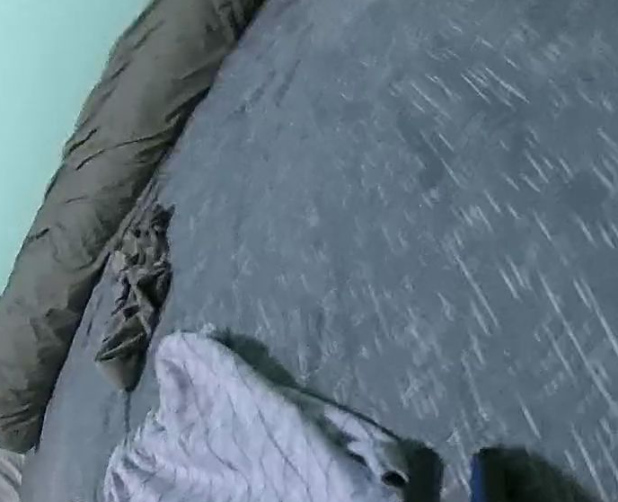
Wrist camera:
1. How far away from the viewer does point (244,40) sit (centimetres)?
The depth is 79.6 centimetres.
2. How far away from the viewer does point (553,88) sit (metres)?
Looks like 0.156 metres.
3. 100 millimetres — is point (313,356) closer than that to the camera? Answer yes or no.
no
